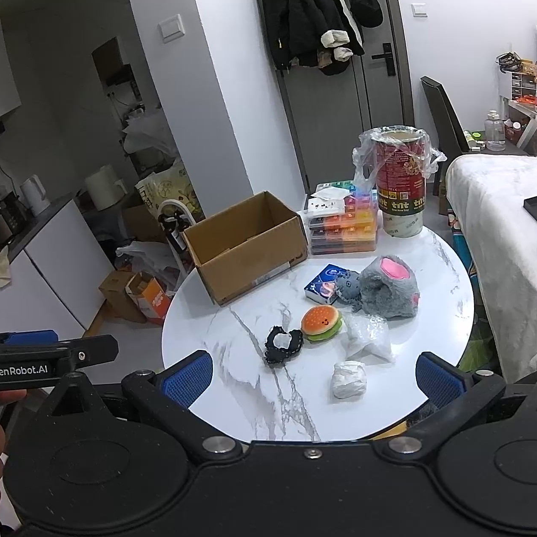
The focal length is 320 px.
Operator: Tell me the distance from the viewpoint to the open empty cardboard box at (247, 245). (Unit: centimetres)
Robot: That's 53.6 centimetres.
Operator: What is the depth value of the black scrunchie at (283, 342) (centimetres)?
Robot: The camera is 46.1 centimetres from the black scrunchie at (283, 342).
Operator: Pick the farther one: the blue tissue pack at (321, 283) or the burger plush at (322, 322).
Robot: Farther: the blue tissue pack
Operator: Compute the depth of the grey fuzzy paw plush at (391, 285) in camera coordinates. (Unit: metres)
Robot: It's roughly 0.439 metres from the lens.
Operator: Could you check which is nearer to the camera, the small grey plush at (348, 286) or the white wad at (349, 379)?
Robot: I'd say the white wad.
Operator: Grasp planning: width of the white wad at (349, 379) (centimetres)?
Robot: Around 4.5 centimetres across.
